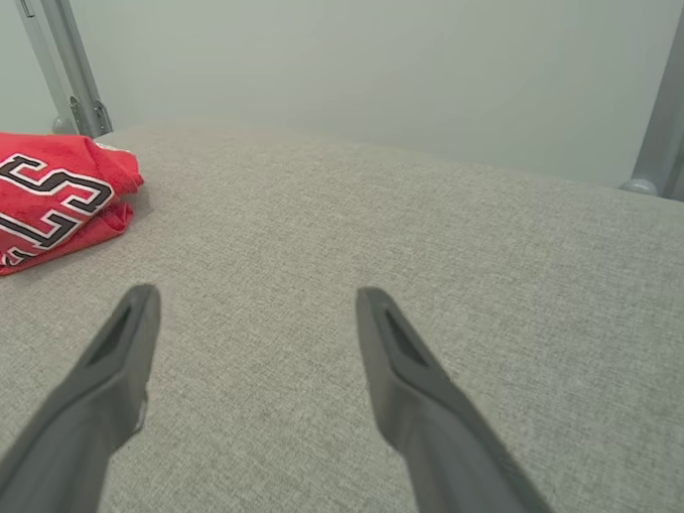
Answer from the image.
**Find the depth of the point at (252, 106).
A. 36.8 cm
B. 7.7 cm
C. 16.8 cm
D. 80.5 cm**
D

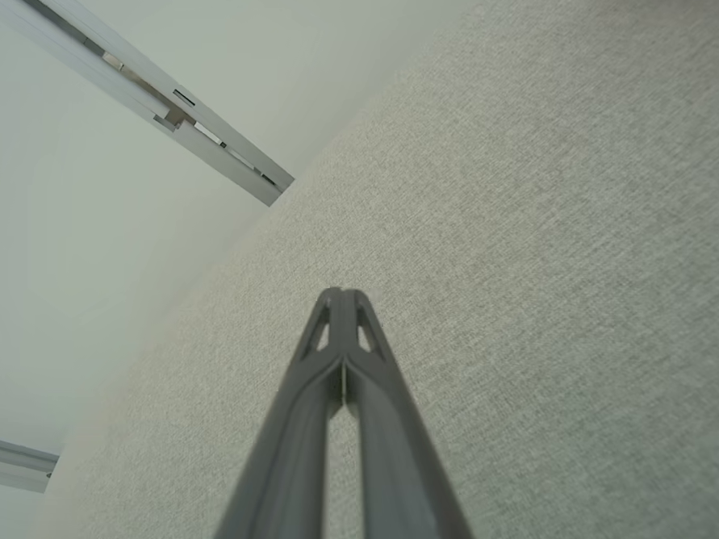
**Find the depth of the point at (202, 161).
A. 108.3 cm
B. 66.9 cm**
B

